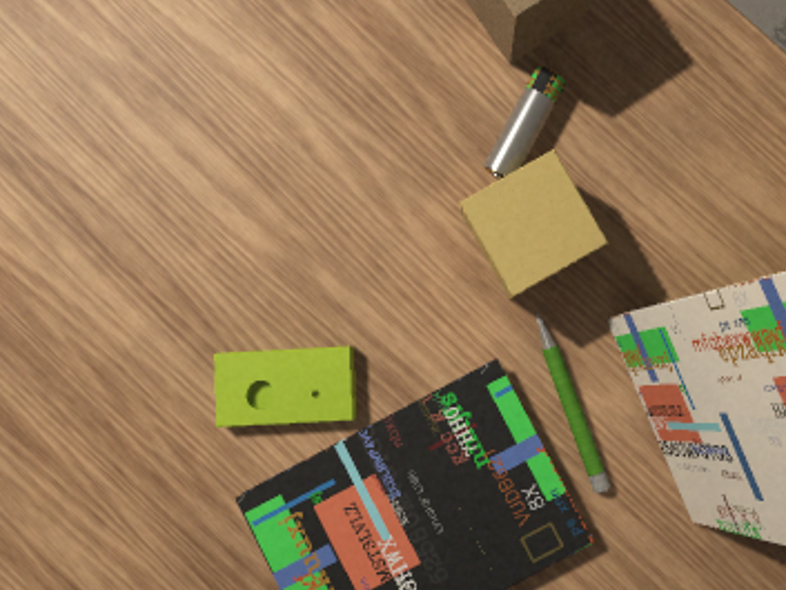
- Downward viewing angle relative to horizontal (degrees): 84 degrees
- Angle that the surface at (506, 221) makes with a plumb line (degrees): 90 degrees
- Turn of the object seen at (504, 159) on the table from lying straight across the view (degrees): 62 degrees
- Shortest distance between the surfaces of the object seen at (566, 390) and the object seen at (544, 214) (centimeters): 1.6cm
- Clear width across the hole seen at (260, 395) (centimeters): 1.7cm
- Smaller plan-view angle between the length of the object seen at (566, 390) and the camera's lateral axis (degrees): 70 degrees
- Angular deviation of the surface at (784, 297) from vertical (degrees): 16 degrees
